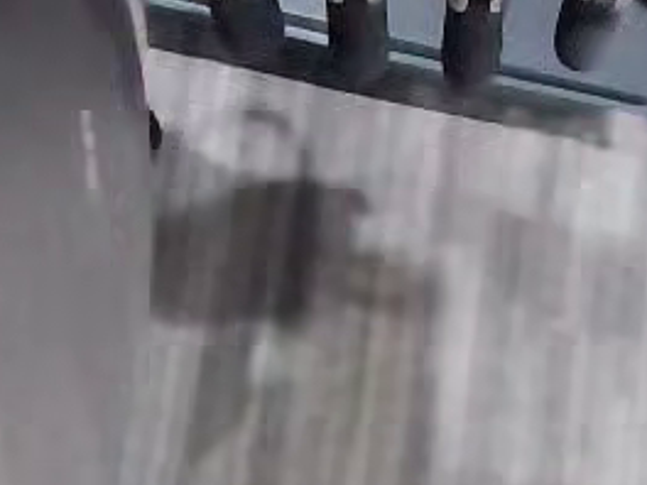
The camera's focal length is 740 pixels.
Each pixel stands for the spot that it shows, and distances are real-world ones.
Operator: How long would a straight line from the point at (204, 140) to the point at (312, 270) be? Tell me briefly.
Robot: Roughly 14 centimeters.
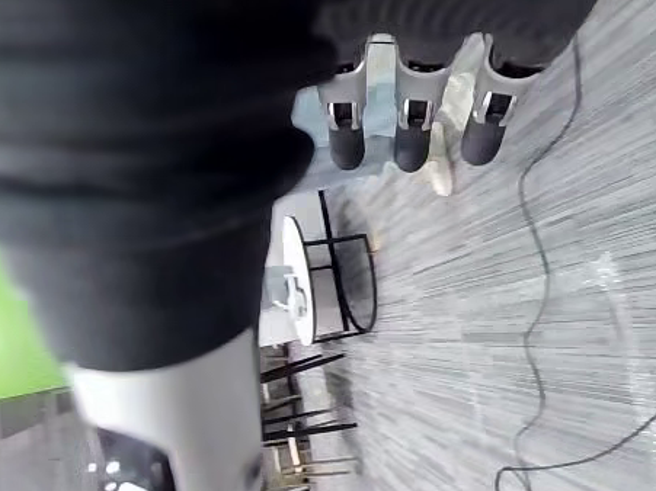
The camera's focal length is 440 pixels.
Operator: How long would a straight line from the point at (467, 350) to the point at (176, 339) be? Tell me briefly.
Robot: Roughly 146 centimeters.
